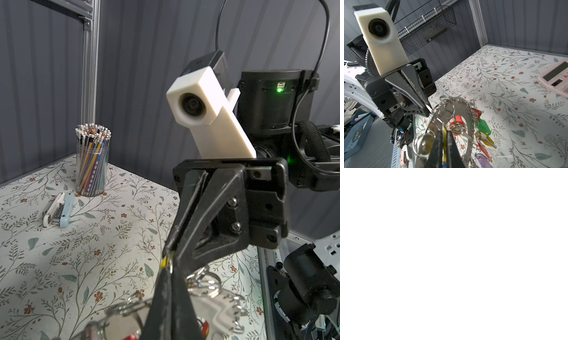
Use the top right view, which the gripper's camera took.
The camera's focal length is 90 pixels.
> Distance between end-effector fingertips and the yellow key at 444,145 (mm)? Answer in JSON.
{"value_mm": 18}
